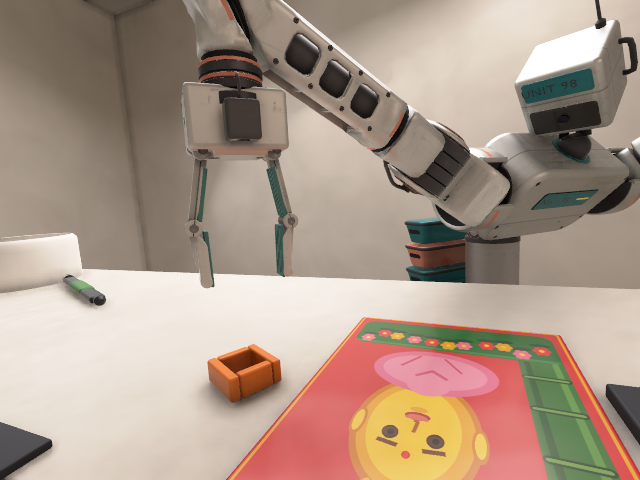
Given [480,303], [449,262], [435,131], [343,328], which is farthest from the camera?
[449,262]

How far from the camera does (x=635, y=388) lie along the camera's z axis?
0.299m

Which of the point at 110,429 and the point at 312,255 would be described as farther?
the point at 312,255

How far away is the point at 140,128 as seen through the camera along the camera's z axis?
8.643 ft

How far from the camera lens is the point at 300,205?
2214mm

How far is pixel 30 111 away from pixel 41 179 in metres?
0.408

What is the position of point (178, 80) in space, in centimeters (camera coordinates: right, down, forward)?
(-101.1, -113.9, 243.6)

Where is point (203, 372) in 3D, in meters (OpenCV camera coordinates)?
(-0.138, 0.157, 0.403)

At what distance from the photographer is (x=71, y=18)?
229.3 cm

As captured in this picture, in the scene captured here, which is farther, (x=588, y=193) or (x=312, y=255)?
(x=312, y=255)

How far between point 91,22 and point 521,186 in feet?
9.847

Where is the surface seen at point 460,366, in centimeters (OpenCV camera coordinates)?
(15.2, 13.7, 36.9)

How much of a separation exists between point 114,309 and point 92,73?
249.8 cm

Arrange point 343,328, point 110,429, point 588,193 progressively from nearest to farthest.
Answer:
point 110,429
point 343,328
point 588,193

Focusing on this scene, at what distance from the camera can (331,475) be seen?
236mm

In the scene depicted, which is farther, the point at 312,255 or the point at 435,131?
the point at 312,255

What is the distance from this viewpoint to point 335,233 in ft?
7.055

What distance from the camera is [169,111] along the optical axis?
2.506 m

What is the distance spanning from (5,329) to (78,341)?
0.197 m

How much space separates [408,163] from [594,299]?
0.407 meters

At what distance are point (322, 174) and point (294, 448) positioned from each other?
194.9 cm

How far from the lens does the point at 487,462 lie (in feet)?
0.785

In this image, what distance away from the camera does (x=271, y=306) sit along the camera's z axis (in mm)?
635
